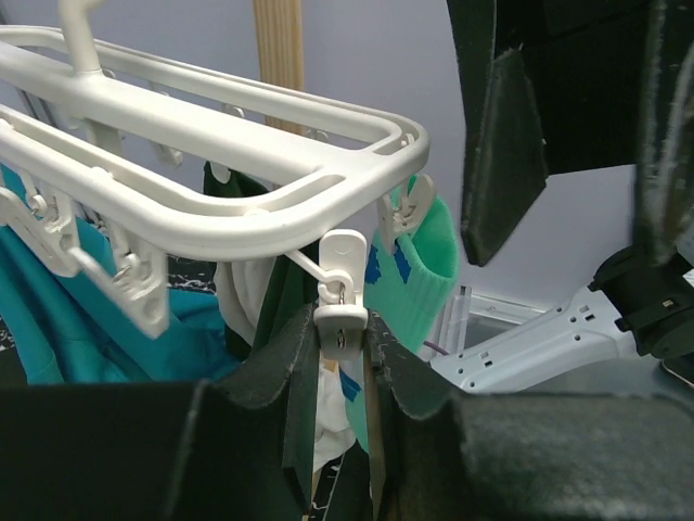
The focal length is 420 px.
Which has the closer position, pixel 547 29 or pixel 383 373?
pixel 383 373

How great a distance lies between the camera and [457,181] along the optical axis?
2.037 ft

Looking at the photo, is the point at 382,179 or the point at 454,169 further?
the point at 454,169

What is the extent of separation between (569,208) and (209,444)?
681mm

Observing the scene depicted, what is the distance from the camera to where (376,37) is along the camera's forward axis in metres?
0.530

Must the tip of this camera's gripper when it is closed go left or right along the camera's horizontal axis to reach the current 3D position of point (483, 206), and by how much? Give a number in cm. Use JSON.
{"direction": "right", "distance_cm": 4.1}

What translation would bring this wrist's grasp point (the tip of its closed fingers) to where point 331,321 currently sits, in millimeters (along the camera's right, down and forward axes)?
(-3, -2, -22)

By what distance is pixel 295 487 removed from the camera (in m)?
0.081

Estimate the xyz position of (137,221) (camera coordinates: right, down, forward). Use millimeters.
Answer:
(-61, -12, 121)

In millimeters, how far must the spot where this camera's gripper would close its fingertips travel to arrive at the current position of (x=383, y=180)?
51

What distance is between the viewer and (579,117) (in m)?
0.156

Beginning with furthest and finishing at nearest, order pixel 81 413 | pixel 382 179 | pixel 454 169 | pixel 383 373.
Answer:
pixel 454 169, pixel 382 179, pixel 383 373, pixel 81 413

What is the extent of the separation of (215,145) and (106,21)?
0.653 metres

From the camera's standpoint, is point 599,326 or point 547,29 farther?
point 599,326

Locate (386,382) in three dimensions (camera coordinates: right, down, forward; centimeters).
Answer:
(0.7, 2.3, 8.2)

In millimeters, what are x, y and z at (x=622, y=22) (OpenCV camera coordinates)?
(89, -79, 136)

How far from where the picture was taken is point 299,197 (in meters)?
0.135

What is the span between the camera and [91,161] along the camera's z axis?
144mm

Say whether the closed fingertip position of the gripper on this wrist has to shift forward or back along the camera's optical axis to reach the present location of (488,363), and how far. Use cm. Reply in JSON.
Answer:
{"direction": "forward", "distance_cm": 28.2}

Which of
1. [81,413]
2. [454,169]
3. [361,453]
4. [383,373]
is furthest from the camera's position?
[454,169]

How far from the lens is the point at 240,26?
584 millimetres

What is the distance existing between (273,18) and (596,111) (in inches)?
14.82

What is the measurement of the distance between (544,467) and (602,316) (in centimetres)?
42.1

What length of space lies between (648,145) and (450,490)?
0.092 m

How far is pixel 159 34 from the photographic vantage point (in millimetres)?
629

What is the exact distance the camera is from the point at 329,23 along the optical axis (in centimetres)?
52.7

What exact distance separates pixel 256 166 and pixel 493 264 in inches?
24.83
